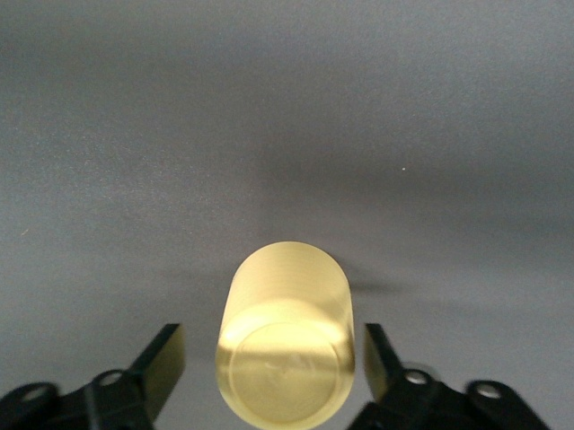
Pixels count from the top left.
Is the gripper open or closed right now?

Open

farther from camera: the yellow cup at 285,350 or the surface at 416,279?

surface at 416,279

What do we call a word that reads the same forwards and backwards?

A word that reads the same in both directions is called a palindrome.

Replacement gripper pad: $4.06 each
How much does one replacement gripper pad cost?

$4.06 each

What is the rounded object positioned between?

It is between the two black fingers of the gripper.

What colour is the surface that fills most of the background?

The surface is grey.

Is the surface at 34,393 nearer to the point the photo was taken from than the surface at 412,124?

yep

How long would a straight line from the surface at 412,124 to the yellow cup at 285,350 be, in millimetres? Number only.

150

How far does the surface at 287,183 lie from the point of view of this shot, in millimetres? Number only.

211

